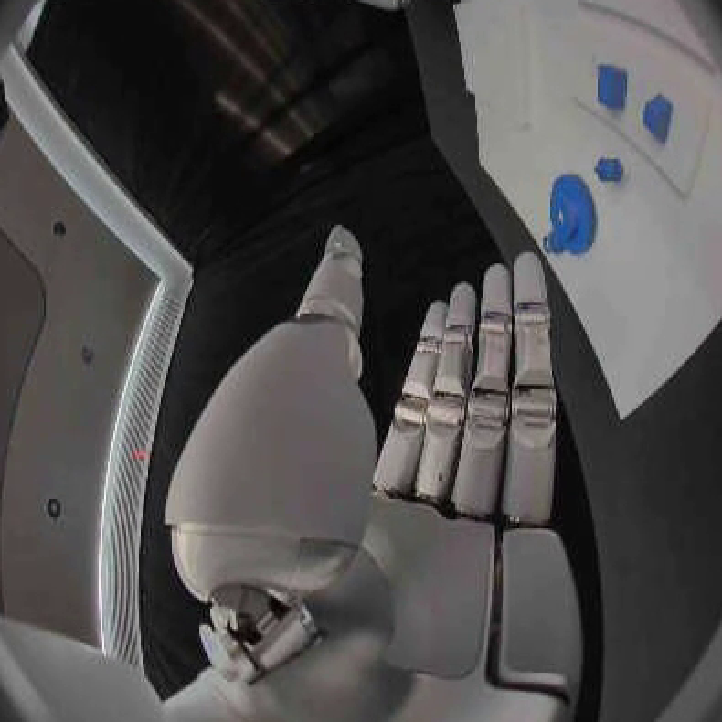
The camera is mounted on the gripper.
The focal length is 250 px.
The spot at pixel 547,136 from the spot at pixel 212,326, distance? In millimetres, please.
1427 millimeters.
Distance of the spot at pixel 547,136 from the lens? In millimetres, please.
139 millimeters.
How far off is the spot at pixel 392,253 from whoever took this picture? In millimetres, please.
849 millimeters.
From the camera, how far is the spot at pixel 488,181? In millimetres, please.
319 millimeters.
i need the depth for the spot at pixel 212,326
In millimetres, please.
1196 millimeters.
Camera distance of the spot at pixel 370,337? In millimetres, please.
770 millimeters.
